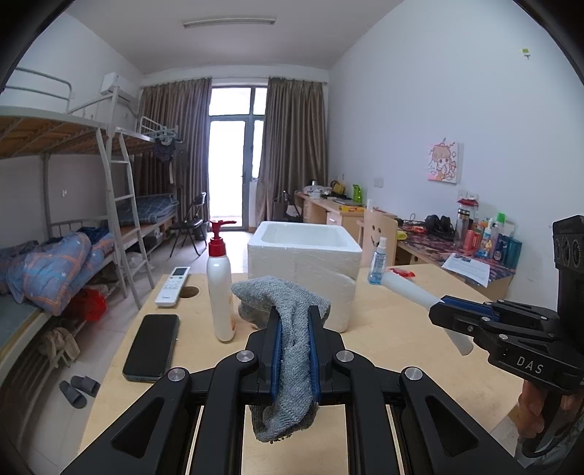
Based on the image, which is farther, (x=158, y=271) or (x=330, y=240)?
(x=158, y=271)

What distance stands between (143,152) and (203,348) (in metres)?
3.920

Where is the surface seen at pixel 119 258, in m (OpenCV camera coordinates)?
(-1.485, 0.036, 1.484)

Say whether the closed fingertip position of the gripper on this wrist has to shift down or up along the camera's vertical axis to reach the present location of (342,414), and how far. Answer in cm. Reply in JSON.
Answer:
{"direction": "down", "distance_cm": 16.7}

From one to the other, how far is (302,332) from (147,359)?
11.97 inches

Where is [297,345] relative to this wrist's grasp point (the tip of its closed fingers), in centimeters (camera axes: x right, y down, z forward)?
(0.2, 0.8, -3.0)

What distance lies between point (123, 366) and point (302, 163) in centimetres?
369.5

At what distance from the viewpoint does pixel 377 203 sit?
2185 millimetres

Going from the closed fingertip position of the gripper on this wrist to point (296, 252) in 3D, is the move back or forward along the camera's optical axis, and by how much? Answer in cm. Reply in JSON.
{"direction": "forward", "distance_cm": 20.2}

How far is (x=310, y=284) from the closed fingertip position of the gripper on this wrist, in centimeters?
22.2

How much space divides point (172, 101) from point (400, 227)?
3.847 m

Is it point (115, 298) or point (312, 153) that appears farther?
point (312, 153)

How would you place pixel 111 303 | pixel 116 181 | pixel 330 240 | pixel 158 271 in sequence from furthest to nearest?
pixel 116 181 > pixel 158 271 > pixel 111 303 > pixel 330 240

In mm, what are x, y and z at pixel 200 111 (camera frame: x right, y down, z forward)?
(-1531, -2342, 2898)

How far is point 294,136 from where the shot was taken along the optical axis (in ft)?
10.928

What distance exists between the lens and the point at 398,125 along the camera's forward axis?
5.461 feet

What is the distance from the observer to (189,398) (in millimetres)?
62

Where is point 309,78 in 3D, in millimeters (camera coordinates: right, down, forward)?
(271, -3071, 3043)

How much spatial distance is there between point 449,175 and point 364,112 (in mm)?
1561

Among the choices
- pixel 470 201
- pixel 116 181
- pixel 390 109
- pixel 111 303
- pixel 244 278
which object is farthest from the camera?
pixel 116 181

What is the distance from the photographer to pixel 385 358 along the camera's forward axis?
0.323 m

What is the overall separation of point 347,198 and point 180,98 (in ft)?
10.451

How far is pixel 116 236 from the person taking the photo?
4.176 ft

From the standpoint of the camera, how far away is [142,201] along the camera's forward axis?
2772 millimetres

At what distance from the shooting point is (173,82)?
8.409 ft

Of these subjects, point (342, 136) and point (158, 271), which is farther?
point (342, 136)

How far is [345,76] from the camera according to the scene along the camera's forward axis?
2.488 metres
